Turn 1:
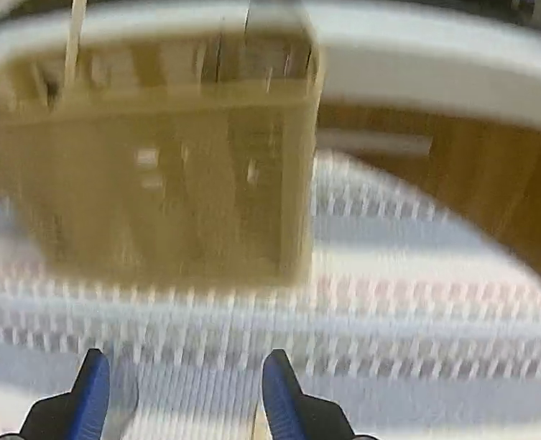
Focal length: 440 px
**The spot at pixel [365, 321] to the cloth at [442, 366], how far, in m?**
They're about 0.057 meters apart.

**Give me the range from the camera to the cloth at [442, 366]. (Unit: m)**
It's roughly 0.244 meters from the lens.

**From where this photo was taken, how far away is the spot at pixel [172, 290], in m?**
Estimated at 0.281 meters.

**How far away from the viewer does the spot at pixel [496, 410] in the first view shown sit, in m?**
I'd say 0.224 meters.

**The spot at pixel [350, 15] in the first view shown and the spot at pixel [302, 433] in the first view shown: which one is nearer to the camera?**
The spot at pixel [302, 433] in the first view shown sits closer.

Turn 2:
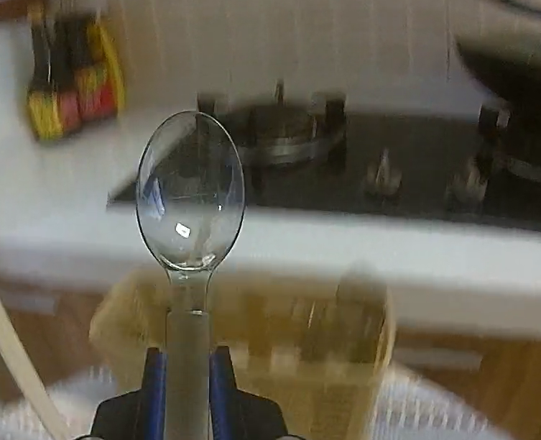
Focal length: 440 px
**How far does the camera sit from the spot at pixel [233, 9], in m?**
About 0.836 meters.

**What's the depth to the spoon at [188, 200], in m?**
It's roughly 0.137 meters from the lens.

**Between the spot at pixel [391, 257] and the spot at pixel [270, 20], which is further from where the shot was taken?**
I think the spot at pixel [270, 20].

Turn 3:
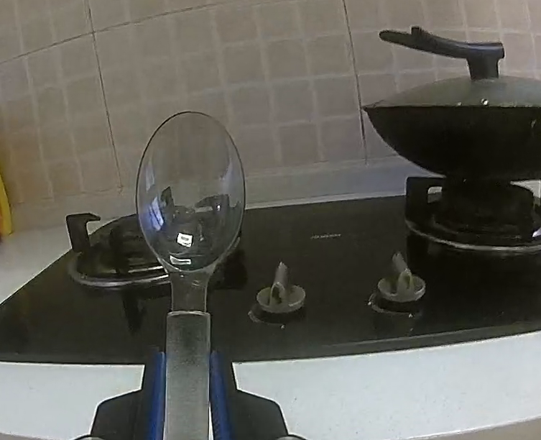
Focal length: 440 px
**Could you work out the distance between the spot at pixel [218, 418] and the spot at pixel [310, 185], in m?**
I get 0.699 meters.

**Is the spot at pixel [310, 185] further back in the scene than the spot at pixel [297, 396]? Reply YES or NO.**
YES

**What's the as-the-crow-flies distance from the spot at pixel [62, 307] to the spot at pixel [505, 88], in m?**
Looks like 0.518 meters.

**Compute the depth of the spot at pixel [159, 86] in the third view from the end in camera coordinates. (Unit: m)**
Looks like 0.247 meters.

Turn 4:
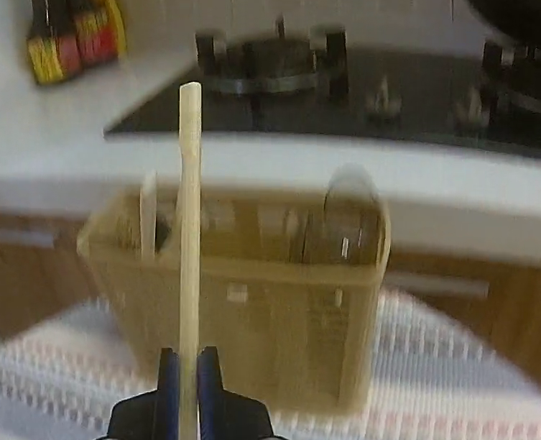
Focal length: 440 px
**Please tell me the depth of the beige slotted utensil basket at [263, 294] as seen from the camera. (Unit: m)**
Approximately 0.237 meters.

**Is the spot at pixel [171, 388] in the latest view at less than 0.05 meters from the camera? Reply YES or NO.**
NO

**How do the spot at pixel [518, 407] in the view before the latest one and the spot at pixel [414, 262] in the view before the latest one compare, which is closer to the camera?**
I'd say the spot at pixel [518, 407] in the view before the latest one.

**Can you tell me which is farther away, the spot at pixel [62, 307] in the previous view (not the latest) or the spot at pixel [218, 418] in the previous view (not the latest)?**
That's the spot at pixel [62, 307] in the previous view (not the latest).

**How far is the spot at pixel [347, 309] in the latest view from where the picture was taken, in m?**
0.233 meters, roughly.

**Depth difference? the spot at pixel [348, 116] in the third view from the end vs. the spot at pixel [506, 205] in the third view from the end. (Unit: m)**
Something like 0.306 meters.

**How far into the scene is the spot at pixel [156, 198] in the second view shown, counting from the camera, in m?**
Depth: 0.137 meters.

